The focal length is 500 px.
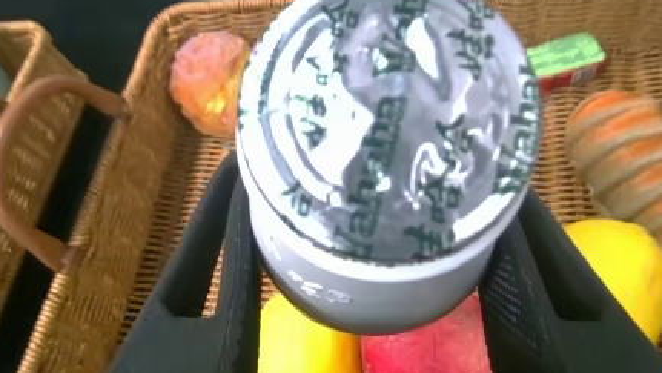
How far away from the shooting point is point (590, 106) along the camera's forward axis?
0.30 metres

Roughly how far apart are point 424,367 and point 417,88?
18.2 cm

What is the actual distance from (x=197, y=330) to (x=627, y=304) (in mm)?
217

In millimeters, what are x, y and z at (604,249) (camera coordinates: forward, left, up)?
(239, -131, -30)

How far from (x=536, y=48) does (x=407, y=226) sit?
1.093 ft

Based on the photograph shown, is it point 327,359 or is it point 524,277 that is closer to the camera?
point 524,277

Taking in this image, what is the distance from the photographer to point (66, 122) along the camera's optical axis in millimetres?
411

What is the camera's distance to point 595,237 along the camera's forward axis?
0.24 meters

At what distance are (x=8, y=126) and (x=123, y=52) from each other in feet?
0.70

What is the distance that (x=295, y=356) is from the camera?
225mm

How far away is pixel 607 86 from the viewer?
35.1cm

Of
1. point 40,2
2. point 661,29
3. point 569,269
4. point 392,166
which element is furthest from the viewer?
point 40,2

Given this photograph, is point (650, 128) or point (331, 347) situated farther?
point (650, 128)

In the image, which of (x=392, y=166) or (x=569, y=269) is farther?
(x=569, y=269)

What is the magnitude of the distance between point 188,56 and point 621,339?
12.98 inches

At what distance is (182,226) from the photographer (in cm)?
35.7

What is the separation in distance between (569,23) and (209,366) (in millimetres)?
358

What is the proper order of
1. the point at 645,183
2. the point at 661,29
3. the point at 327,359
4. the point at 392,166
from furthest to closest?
the point at 661,29 > the point at 645,183 > the point at 327,359 > the point at 392,166

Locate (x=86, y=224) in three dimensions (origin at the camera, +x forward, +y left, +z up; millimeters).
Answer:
(293, 145, -23)

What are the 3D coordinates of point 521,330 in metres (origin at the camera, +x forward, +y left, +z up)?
(0.084, -0.032, -0.024)

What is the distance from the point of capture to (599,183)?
0.29 m

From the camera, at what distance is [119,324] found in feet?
1.06

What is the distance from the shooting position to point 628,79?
351 mm
